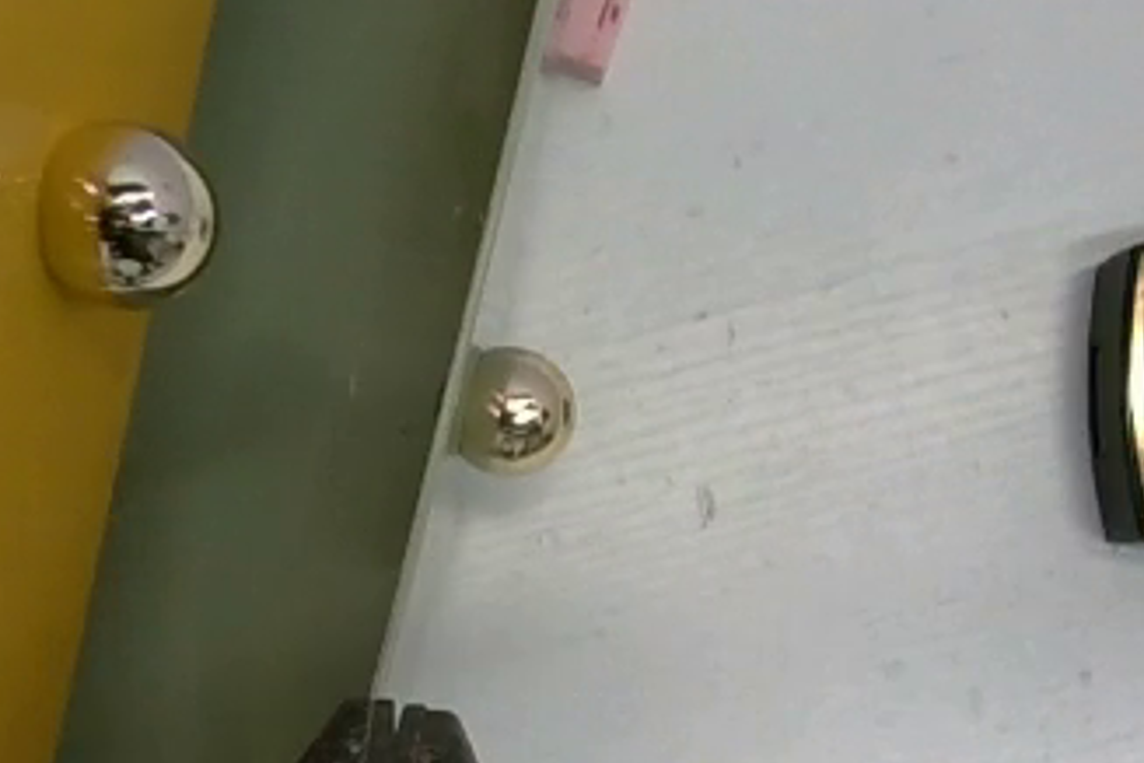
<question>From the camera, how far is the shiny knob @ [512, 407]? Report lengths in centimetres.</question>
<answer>24.1 centimetres</answer>
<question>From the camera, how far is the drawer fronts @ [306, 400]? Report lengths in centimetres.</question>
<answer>24.6 centimetres</answer>
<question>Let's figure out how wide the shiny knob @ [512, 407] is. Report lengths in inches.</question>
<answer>0.8 inches</answer>
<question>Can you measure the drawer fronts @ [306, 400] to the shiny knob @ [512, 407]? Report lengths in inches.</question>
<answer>1.5 inches</answer>
